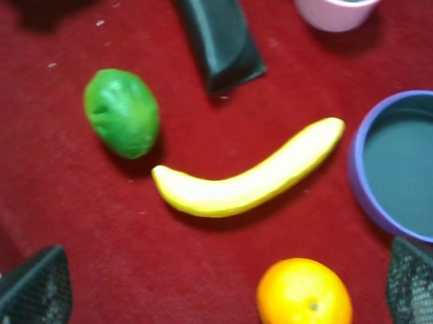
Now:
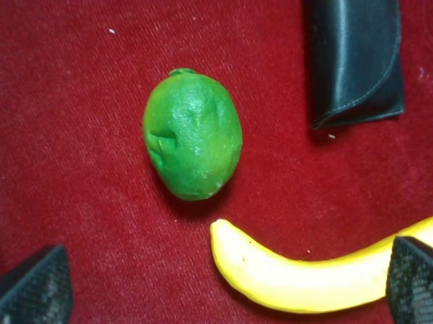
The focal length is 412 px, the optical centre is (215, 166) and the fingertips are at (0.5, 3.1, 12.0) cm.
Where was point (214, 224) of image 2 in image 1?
[154, 169]
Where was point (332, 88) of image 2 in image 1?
[206, 59]
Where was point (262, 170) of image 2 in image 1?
[183, 132]
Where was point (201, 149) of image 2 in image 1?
[126, 111]
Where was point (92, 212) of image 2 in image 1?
[68, 190]
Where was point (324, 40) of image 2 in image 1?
[194, 31]
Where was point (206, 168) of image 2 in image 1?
[134, 125]
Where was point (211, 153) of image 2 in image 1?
[134, 113]
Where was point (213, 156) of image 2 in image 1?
[136, 116]
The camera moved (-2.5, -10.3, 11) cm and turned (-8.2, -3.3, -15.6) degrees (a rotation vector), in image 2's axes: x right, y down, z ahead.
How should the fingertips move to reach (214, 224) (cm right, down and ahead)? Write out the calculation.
Same point in image 1: (154, 169)
Lens distortion: small
Corrected for the turn = (154, 169) rotated by (8.2, 3.3, 15.6) degrees = (187, 97)
Shift in y = 97 - 224 = -127 px
Pixels from centre = 97 - 166 = -69 px
Depth = (focal length * move down - pixels from centre * move ahead) / shift = (412 * (-10.3) - (-69) * 11) / (-127) = (-4243.6 - (-759)) / (-127) = -3484.6 / (-127) = 27.4 cm
Right of the camera = (x - centre x) * depth / focal length = (214 - 215) * 27.4 / 412 = -0.1 cm
Down from the camera = (y - centre y) * depth / focal length = (224 - 166) * 27.4 / 412 = 3.9 cm
From the fingertips = (right, down, depth) - fingertips = (-0.1, 3.9, 27.4) - (0.5, 3.1, 12.0) = (-0.6, 0.8, 15.4) cm
If I closed now, would that point be between the fingertips? no
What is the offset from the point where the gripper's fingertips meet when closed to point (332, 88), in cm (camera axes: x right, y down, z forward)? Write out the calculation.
Same point in image 1: (206, 59)
Lens distortion: small
Corrected for the turn = (206, 59) rotated by (8.2, 3.3, 15.6) degrees = (269, -2)
Shift in y = -2 - 88 = -90 px
Pixels from centre = -2 - 166 = -168 px
Depth = (focal length * move down - pixels from centre * move ahead) / shift = (412 * (-10.3) - (-168) * 11) / (-90) = (-4243.6 - (-1848)) / (-90) = -2395.6 / (-90) = 26.6 cm
Right of the camera = (x - centre x) * depth / focal length = (332 - 215) * 26.6 / 412 = 7.6 cm
Down from the camera = (y - centre y) * depth / focal length = (88 - 166) * 26.6 / 412 = -5.0 cm
From the fingertips = (right, down, depth) - fingertips = (7.6, -5.0, 26.6) - (0.5, 3.1, 12.0) = (7.1, -8.1, 14.6) cm
If I closed now, would that point be between the fingertips? no
